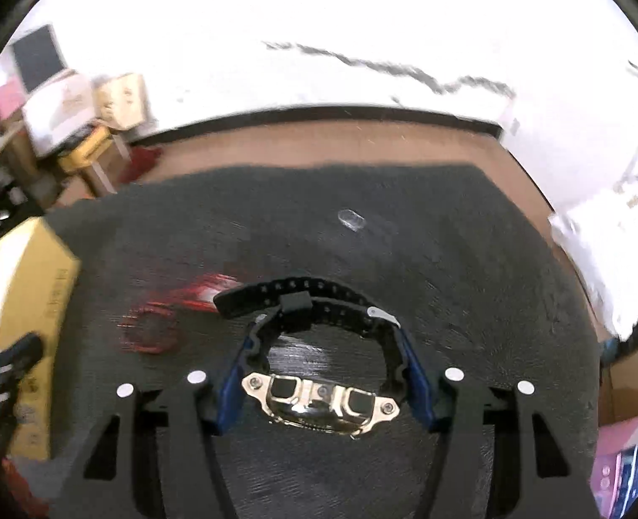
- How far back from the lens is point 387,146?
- Point 387,146 sits about 1.178m away.
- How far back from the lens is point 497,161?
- Point 497,161 sits about 1.139m away.
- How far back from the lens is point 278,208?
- Point 278,208 sits about 0.292m away.
